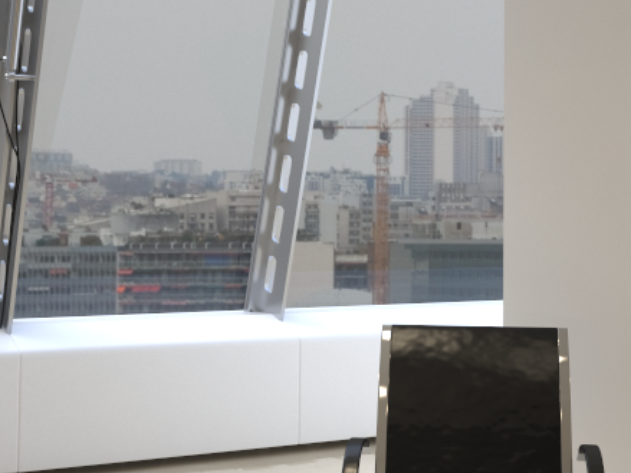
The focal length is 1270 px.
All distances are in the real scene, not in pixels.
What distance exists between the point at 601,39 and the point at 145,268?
3330mm

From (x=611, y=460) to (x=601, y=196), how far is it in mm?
918

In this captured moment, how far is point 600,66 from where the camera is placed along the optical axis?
448cm

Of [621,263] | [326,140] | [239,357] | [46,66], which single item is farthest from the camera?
[326,140]

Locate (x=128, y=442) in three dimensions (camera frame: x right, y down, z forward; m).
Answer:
(-0.94, 1.03, 6.54)

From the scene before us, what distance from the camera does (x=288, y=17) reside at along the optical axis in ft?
22.8

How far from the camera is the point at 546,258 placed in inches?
184

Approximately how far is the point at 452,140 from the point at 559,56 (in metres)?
3.14

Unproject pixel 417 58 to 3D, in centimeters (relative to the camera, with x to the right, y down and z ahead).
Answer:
(60, -105, 744)

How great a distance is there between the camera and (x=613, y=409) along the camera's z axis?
4.47 m

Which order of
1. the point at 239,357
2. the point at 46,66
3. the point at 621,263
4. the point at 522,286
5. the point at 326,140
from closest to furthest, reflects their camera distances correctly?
the point at 621,263 → the point at 522,286 → the point at 46,66 → the point at 239,357 → the point at 326,140

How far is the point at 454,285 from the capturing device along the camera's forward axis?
811 centimetres

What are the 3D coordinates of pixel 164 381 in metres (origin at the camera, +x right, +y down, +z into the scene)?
(-0.77, 0.74, 6.62)

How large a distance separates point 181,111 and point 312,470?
2.00 metres

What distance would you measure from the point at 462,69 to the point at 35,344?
3005 mm

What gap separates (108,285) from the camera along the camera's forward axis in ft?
22.8

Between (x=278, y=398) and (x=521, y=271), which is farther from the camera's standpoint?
(x=278, y=398)

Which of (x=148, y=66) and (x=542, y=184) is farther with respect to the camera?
(x=148, y=66)

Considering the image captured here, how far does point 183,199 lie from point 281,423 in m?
1.32

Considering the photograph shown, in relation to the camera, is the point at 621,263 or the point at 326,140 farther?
the point at 326,140

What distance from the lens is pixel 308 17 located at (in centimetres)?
698

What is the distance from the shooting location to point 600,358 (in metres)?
4.50

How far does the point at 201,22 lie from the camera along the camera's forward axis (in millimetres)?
6722
